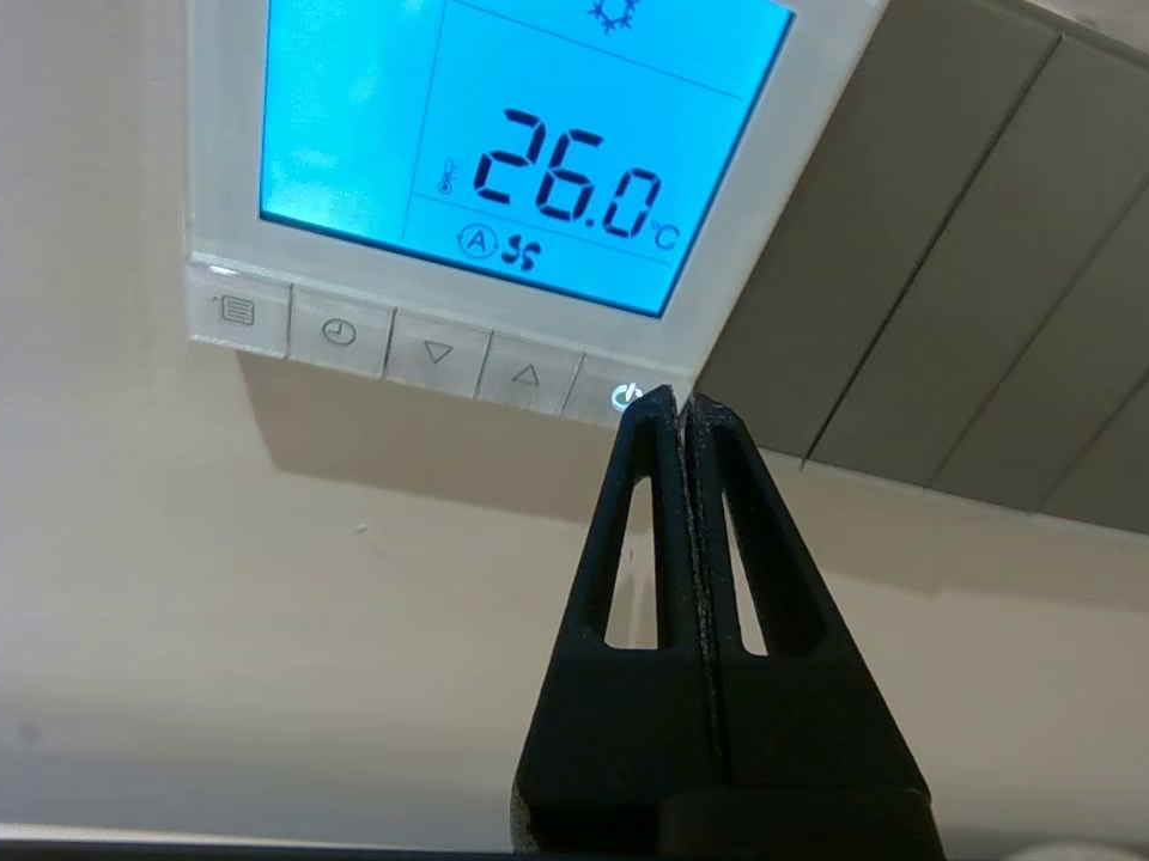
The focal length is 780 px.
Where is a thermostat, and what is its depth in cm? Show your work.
Location: (497, 169)
Edge pixels: (189, 211), (779, 211)
Size in pixels = 779 - 189 = 590 px
True size ~ 8.9 cm
Distance = focal length * true size / size in pixels = 780 * 8.9 / 590 = 11.8 cm
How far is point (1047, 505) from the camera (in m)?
0.172
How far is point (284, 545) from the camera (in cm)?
18.6
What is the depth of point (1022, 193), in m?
0.127
